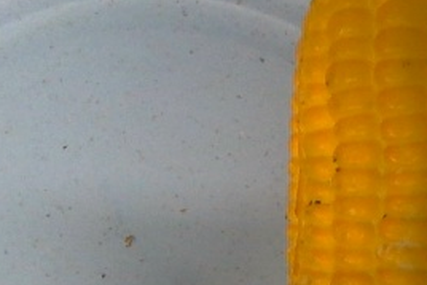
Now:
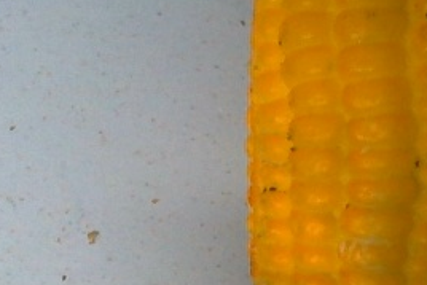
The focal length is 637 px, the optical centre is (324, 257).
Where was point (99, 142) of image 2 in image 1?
[137, 160]
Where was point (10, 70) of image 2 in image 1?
[65, 99]
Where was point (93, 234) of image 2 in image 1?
[129, 239]
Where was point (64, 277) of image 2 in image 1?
[103, 275]
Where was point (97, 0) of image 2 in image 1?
[140, 41]
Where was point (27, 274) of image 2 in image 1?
[72, 272]
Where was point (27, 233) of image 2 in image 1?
[73, 237]
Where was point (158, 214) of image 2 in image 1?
[185, 222]
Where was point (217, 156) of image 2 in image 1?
[237, 173]
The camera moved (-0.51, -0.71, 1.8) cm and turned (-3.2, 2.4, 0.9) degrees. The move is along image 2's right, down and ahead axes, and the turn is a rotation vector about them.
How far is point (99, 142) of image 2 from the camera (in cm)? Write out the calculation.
Same point in image 1: (137, 160)
Lens distortion: small
With the camera's turn undone = (137, 160) rotated by (3.2, -2.4, -0.9) degrees = (104, 125)
Disparity in y = 125 - 142 = -17 px
Pixels from centre = 125 - 257 = -132 px
Depth = (focal length * move down - pixels from centre * move ahead) / disparity = (637 * (-0.71) - (-132) * 1.8) / (-17) = (-452.27 - (-237.6)) / (-17) = -214.67 / (-17) = 12.6 cm
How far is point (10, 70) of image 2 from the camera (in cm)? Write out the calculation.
Same point in image 1: (65, 99)
Lens distortion: small
With the camera's turn undone = (65, 99) rotated by (3.2, -2.4, -0.9) degrees = (26, 62)
Disparity in x = 26 - 10 = 16 px
Pixels from centre = 26 - 324 = -298 px
Depth = (focal length * move right - pixels from centre * move ahead) / disparity = (637 * (-0.51) - (-298) * 1.8) / 16 = (-324.87 - (-536.4)) / 16 = 211.53 / 16 = 13.2 cm
